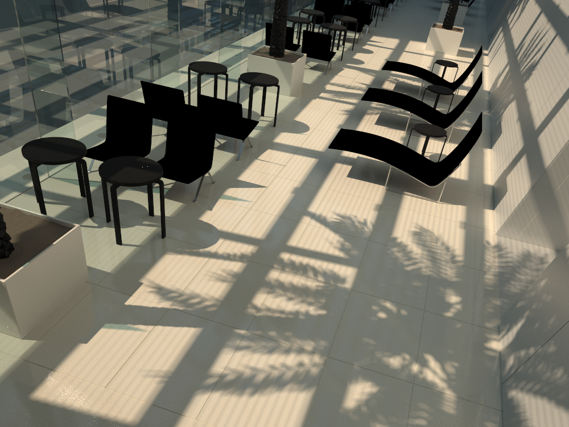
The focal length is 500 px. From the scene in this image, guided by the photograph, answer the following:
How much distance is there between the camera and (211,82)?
11.3 m

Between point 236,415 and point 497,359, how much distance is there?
8.83 feet

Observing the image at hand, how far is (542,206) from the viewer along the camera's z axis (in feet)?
21.8

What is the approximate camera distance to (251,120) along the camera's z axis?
863 centimetres

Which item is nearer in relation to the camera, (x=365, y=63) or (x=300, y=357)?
(x=300, y=357)

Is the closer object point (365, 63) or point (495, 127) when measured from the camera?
point (495, 127)

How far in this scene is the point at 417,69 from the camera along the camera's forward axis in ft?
41.4

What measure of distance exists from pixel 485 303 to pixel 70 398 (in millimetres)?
4407

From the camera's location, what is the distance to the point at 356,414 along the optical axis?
3963mm

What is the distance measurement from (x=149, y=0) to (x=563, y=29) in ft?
23.0

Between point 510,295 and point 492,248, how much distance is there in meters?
1.03

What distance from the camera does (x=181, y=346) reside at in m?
4.42

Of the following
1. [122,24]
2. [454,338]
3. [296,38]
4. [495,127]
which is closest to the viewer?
[454,338]

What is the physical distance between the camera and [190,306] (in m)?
4.91

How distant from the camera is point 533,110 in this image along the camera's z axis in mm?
8471

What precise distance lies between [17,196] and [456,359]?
18.1 feet

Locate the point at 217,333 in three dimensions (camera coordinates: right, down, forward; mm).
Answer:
(-640, 1139, 4616)

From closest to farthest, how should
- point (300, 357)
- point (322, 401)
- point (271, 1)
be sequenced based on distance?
1. point (322, 401)
2. point (300, 357)
3. point (271, 1)

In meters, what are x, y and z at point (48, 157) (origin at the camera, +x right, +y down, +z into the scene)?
(-2.59, -0.59, 5.64)

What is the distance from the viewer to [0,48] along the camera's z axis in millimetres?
5767

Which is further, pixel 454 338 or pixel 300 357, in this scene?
pixel 454 338

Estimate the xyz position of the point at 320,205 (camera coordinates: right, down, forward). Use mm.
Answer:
(507, -104, 7118)

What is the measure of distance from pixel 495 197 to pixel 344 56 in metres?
8.15
